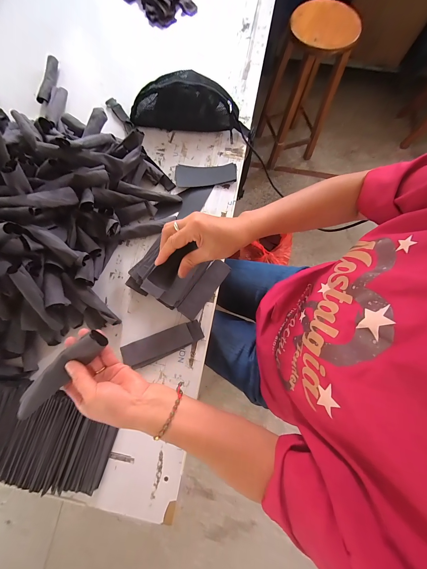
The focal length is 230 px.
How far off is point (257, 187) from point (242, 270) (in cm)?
103.4

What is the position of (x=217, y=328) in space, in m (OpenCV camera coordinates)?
(0.009, 0.112, 0.574)

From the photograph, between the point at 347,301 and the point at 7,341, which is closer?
the point at 347,301

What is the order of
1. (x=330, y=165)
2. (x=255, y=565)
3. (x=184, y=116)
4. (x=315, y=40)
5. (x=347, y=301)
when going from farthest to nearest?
(x=330, y=165), (x=255, y=565), (x=315, y=40), (x=184, y=116), (x=347, y=301)

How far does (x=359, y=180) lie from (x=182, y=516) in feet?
4.905

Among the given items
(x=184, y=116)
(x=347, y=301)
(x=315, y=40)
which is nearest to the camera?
(x=347, y=301)

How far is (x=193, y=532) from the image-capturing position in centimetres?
106.6

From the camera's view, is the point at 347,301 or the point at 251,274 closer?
the point at 347,301

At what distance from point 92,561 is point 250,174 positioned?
2.277 m

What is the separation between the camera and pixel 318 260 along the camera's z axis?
1.260 meters

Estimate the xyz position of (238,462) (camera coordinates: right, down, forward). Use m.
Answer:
(0.033, 0.231, 0.294)

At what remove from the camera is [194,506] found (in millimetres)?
1083

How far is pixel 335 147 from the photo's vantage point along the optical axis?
153.4 centimetres

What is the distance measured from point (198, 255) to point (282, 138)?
1.482 m

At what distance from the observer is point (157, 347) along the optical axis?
0.479 m

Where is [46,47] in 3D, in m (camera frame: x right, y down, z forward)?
(-0.647, -0.919, 0.880)

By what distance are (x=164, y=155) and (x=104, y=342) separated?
0.517 m

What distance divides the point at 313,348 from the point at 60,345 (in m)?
0.512

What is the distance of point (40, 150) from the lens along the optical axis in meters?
0.431

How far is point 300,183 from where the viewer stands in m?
1.417

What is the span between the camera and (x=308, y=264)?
128.8 centimetres

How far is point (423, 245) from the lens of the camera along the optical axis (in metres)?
0.233

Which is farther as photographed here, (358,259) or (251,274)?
(251,274)
